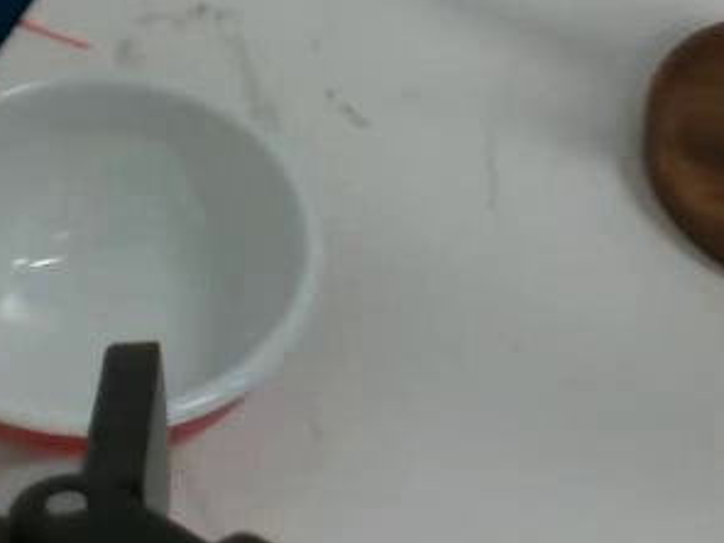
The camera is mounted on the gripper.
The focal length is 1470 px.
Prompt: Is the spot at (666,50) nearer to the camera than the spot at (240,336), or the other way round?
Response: The spot at (240,336)

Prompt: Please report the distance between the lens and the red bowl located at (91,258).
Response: Approx. 52.5 cm

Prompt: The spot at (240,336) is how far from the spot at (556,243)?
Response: Approx. 15.1 cm

